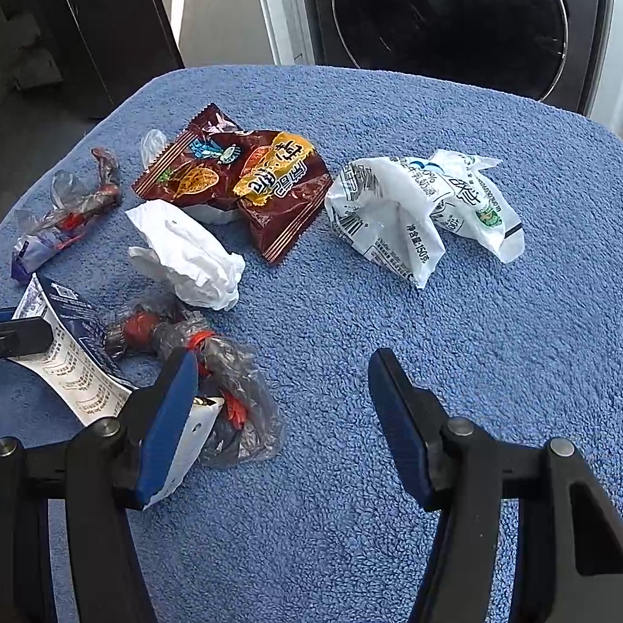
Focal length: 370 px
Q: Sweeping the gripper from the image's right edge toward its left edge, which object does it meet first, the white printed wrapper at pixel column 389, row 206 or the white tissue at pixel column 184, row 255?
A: the white printed wrapper
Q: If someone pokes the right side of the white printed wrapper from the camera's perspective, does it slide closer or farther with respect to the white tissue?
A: closer
